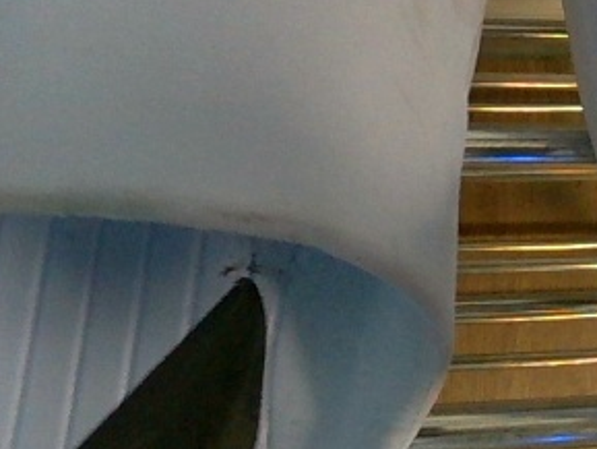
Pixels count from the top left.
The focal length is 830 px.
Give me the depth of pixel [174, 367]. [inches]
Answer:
3.3
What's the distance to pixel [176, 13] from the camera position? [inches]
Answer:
4.4
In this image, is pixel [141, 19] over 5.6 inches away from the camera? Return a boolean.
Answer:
false
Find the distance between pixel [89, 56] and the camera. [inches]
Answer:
4.3
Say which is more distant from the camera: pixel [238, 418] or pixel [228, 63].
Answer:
pixel [228, 63]
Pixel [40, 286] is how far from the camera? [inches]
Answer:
5.7
